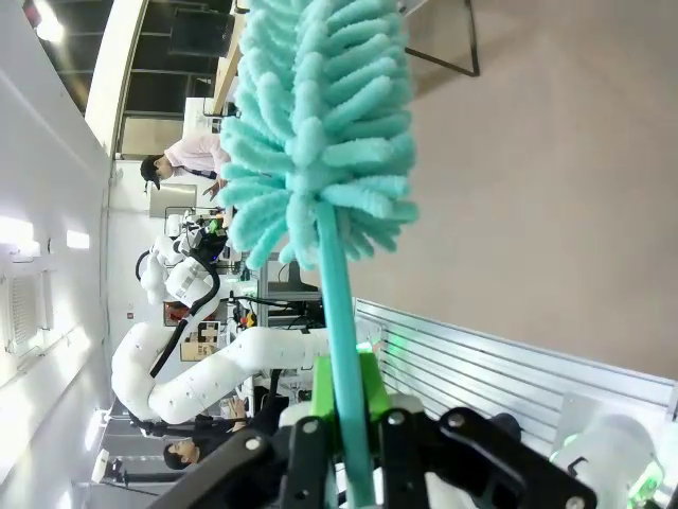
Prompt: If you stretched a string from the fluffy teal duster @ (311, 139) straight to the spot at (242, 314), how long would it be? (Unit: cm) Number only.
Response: 269.2

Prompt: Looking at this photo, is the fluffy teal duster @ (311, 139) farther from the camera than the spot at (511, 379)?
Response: No.

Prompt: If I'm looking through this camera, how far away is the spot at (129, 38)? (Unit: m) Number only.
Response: 4.716

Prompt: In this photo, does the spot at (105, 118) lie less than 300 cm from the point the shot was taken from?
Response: No.

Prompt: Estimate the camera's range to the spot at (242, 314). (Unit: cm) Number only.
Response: 268.6

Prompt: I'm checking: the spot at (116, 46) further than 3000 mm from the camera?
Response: Yes.

